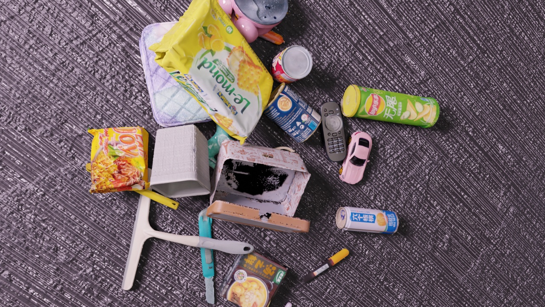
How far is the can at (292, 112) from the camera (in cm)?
81.8
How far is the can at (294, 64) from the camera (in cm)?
80.1
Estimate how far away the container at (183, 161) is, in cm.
73.5
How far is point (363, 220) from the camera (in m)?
0.866
